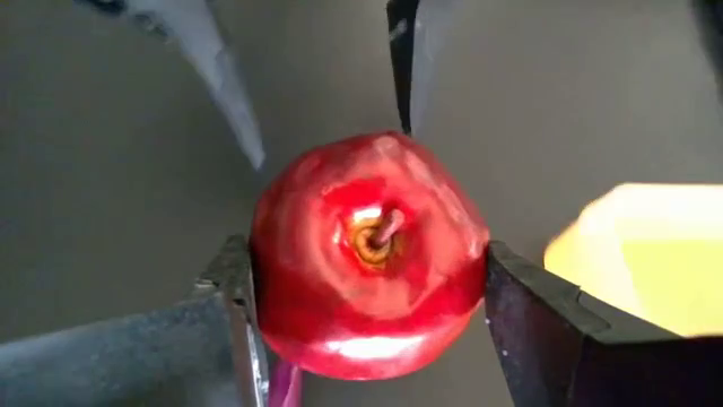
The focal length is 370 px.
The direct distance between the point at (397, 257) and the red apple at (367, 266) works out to 8 mm.
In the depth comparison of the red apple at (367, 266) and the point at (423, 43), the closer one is the red apple at (367, 266).
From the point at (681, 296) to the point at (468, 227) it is 206 mm.
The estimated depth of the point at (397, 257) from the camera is 99 mm.
